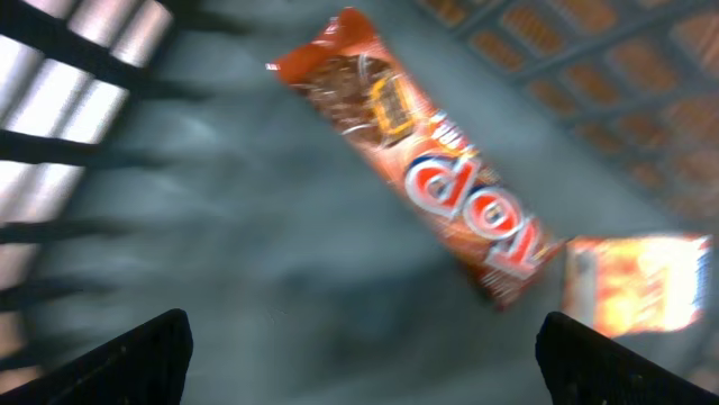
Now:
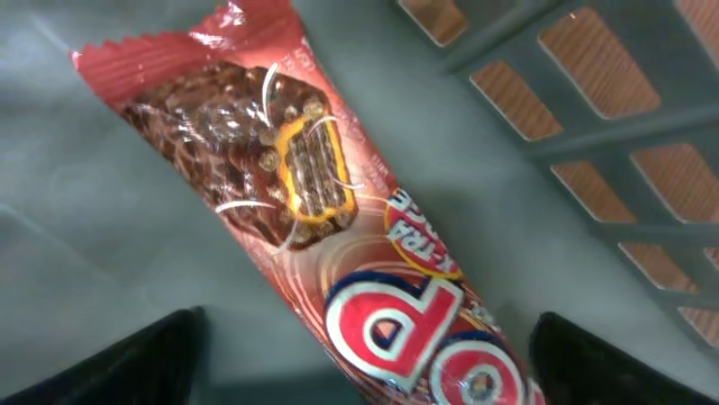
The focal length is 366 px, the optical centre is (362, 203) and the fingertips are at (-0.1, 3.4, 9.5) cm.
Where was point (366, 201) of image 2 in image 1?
[418, 119]
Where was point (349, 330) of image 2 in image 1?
[417, 189]
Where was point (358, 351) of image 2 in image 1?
[424, 200]
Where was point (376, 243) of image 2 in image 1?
[426, 141]
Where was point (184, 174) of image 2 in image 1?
[328, 116]
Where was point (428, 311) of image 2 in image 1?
[458, 175]
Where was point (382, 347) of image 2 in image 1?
[435, 196]
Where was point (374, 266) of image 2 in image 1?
[426, 153]
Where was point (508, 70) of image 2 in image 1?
[490, 34]
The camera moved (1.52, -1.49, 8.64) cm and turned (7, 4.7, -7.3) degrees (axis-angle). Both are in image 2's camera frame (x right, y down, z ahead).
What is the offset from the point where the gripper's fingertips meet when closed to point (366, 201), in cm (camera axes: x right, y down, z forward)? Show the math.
Same point in image 1: (418, 119)
Lens distortion: small
Corrected for the turn = (418, 119) rotated by (-7, -4.7, 7.3) degrees = (394, 171)
Disparity in y = 171 - 201 = -30 px
Pixels from centre = 171 - 203 = -32 px
Depth = (focal length * move down - pixels from centre * move ahead) / disparity = (366 * (-1.49) - (-32) * 8.64) / (-30) = (-545.34 - (-276.48)) / (-30) = -268.86 / (-30) = 9.0 cm
Right of the camera = (x - centre x) * depth / focal length = (366 - 362) * 9.0 / 366 = 0.1 cm
Down from the camera = (y - centre y) * depth / focal length = (201 - 203) * 9.0 / 366 = 0.0 cm
From the fingertips = (right, down, depth) - fingertips = (0.1, 0.0, 9.0) - (-0.1, 3.4, 9.5) = (0.2, -3.4, -0.5) cm
Is that point where the fingertips would close? no
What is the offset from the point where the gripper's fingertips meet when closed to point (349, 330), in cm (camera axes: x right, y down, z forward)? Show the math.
Same point in image 1: (417, 189)
Lens distortion: small
Corrected for the turn = (417, 189) rotated by (-7, -4.7, 7.3) degrees = (385, 239)
Disparity in y = 239 - 330 = -91 px
Pixels from centre = 239 - 203 = 36 px
Depth = (focal length * move down - pixels from centre * move ahead) / disparity = (366 * (-1.49) - 36 * 8.64) / (-91) = (-545.34 - 311.04) / (-91) = -856.38 / (-91) = 9.4 cm
Right of the camera = (x - centre x) * depth / focal length = (349 - 362) * 9.4 / 366 = -0.3 cm
Down from the camera = (y - centre y) * depth / focal length = (330 - 203) * 9.4 / 366 = 3.3 cm
From the fingertips = (right, down, depth) - fingertips = (-0.3, 3.3, 9.4) - (-0.1, 3.4, 9.5) = (-0.2, -0.1, -0.1) cm
Is that point where the fingertips would close? yes
